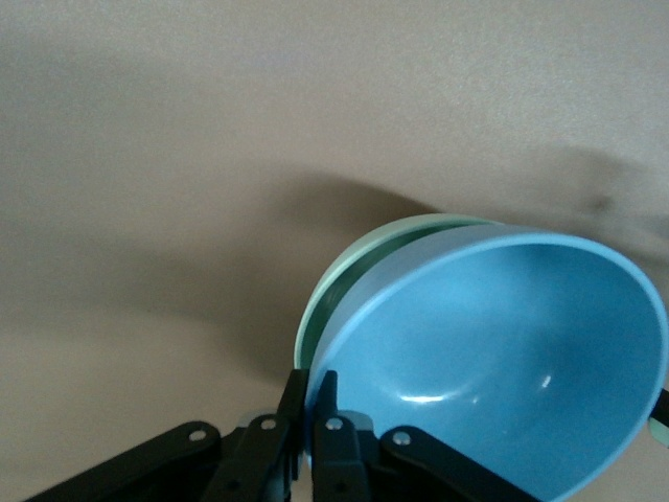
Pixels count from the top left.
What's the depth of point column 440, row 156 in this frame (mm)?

207 millimeters

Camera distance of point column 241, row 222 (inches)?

8.3 inches

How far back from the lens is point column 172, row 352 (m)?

0.237 meters

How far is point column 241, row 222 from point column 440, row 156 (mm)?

108 millimeters

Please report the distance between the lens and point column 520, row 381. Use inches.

7.2 inches

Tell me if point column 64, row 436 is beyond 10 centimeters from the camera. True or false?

True

